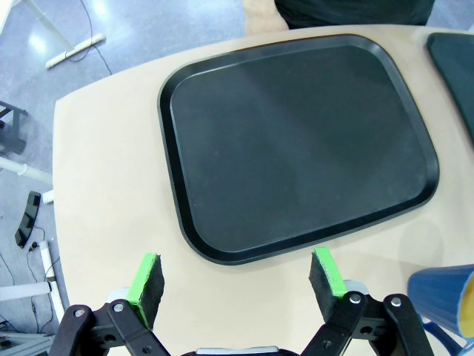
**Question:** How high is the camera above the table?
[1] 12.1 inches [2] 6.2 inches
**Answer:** [1]

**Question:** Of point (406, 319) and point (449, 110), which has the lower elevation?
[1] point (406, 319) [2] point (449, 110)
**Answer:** [2]

